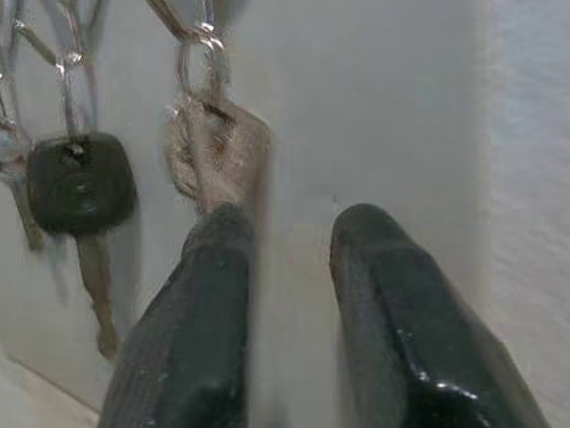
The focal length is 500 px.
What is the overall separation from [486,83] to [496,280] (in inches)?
1.59

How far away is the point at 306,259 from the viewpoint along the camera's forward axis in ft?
0.43

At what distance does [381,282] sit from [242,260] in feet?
0.07

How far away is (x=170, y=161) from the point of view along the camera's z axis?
0.13 meters

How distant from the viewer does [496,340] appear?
7.5cm

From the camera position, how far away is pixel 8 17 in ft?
0.60

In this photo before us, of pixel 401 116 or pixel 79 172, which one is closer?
pixel 401 116

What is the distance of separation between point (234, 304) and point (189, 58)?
89mm

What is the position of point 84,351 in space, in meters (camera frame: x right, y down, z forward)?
(-0.095, 0.065, 0.232)

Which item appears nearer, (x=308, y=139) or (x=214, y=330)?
(x=214, y=330)

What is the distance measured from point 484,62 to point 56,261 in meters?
0.20

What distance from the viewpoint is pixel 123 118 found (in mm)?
161

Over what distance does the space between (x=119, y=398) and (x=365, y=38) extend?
83 mm

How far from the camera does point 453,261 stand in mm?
110

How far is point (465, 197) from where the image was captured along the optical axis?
4.11 inches

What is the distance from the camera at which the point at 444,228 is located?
0.11 meters

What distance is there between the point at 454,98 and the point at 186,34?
74 millimetres

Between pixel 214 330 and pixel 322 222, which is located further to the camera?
pixel 322 222

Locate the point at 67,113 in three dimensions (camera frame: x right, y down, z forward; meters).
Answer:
(-0.081, -0.037, 0.179)

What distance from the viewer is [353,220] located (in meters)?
0.11

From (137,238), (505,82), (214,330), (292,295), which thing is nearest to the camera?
(214,330)

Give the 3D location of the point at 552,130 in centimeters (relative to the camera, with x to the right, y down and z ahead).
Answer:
(4.9, -1.5, 9.3)

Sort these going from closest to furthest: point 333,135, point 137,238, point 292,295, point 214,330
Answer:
point 214,330 → point 333,135 → point 292,295 → point 137,238
